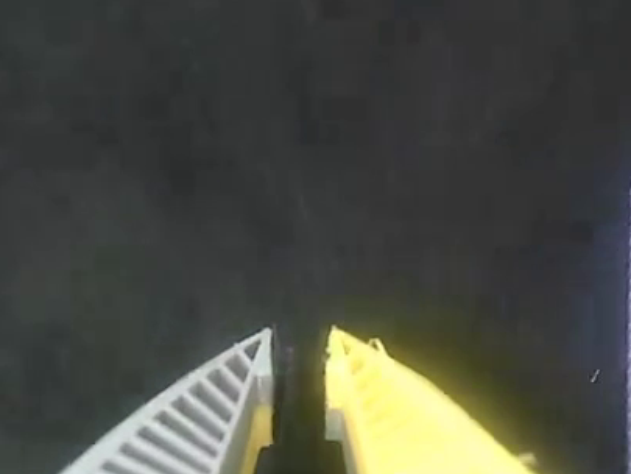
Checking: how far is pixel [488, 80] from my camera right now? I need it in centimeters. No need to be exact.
Approx. 15 cm
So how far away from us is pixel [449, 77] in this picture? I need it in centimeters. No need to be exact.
Approx. 15 cm
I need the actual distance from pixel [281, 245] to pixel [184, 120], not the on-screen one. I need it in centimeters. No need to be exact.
Approx. 3 cm
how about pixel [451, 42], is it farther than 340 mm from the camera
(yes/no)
No
